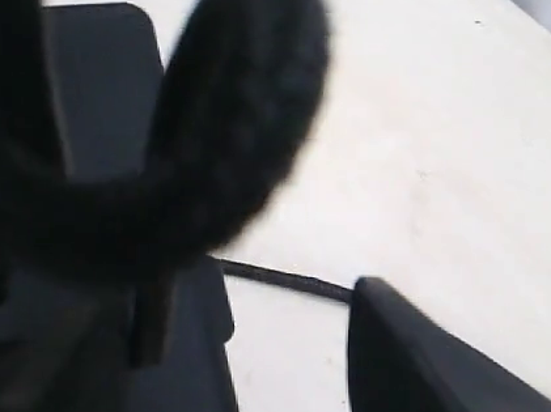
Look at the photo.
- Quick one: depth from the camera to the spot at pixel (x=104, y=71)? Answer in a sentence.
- It's roughly 251 mm from the lens.
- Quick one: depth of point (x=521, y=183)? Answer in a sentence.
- The depth is 349 mm.
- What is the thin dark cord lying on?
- the pale surface
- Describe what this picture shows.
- A blurry, curved black shape fills the left foreground in front of a dark flat object with rounded corners, with a thin dark cord on a pale surface and another blurry dark shape at the lower right.
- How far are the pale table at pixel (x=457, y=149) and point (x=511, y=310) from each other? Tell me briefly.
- ~89 mm
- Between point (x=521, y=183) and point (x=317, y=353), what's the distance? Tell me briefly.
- Around 150 mm.
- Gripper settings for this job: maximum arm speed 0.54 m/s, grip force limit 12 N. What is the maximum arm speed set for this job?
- The maximum arm speed is 0.54 m/s.
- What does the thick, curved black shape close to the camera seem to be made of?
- It is too blurry to be certain, but it looks like a soft or rubbery black material.
